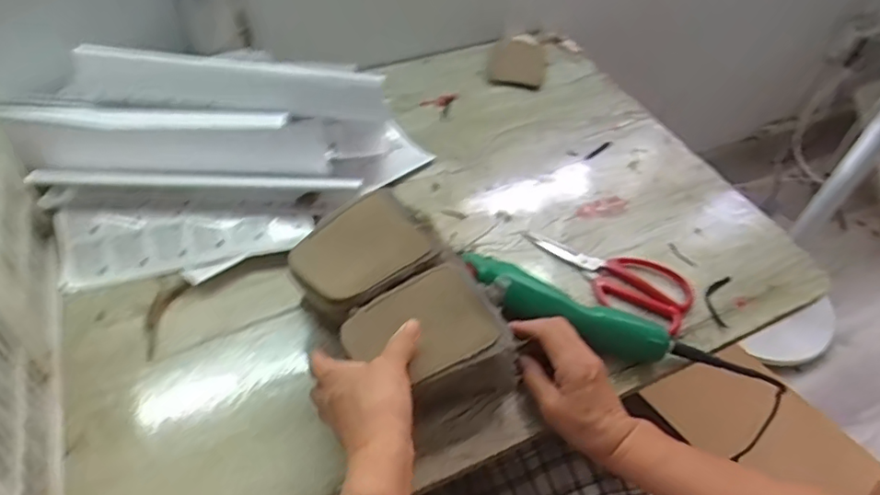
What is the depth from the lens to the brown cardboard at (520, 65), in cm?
87.6
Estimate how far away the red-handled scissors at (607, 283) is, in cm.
64.3
